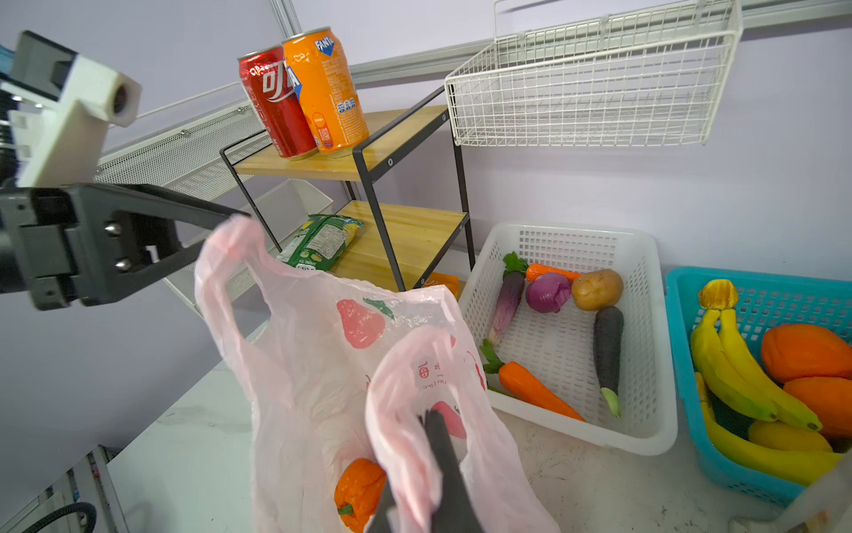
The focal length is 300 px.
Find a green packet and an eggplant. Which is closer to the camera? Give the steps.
Green packet: at (324, 237), depth ≈ 50.9 cm
Eggplant: at (608, 317), depth ≈ 45.9 cm
Depths: 45.9 < 50.9
Closer: eggplant
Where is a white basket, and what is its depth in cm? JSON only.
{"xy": [546, 341], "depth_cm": 49.9}
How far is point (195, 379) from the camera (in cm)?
65.6
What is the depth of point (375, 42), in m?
0.574
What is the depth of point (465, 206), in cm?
51.9
